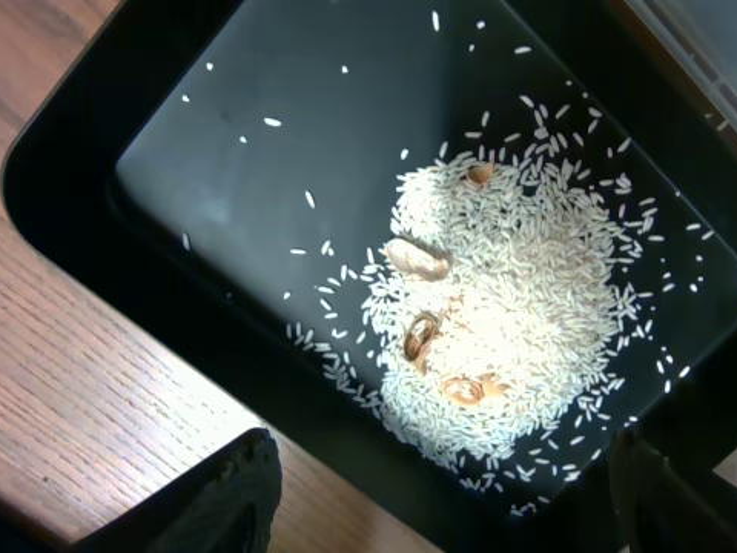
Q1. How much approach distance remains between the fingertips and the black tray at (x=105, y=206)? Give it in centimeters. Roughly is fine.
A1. 12 cm

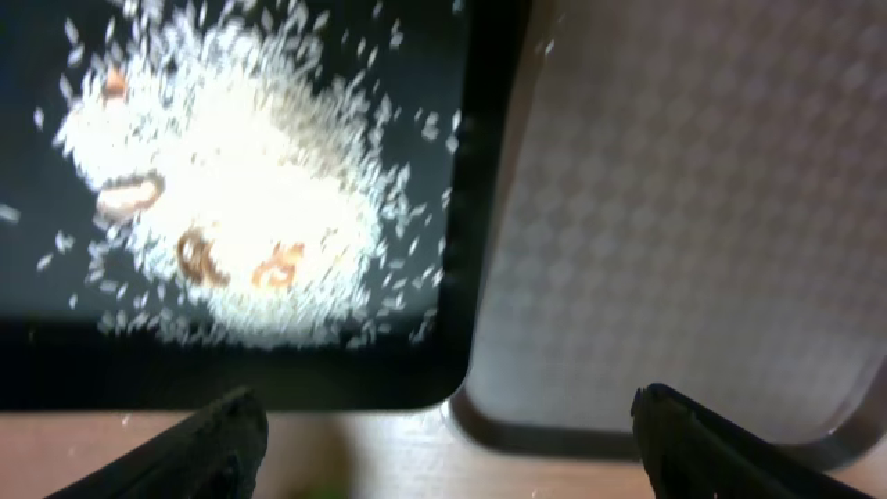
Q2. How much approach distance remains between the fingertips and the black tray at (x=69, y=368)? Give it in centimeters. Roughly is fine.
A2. 8 cm

